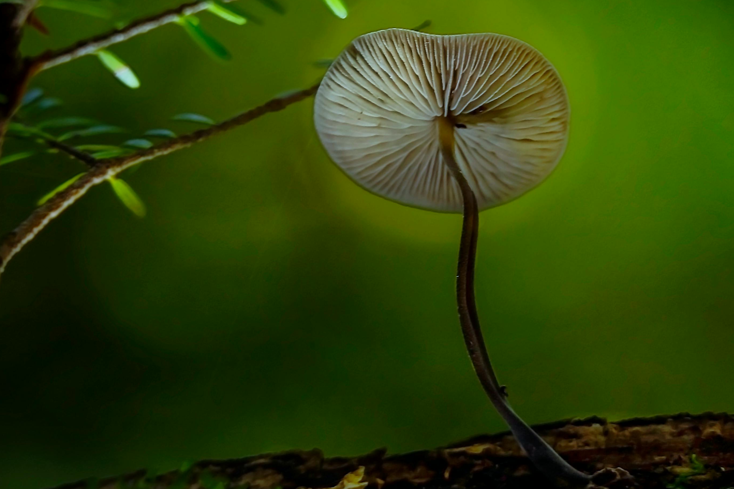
true length of the mushroom stem located at (474, 335):
5.7 cm.
the mushroom stem located at (474, 335)_width:
0.3 cm.
the small brown branch stub located at (123, 164) camera range:
12.0 cm.
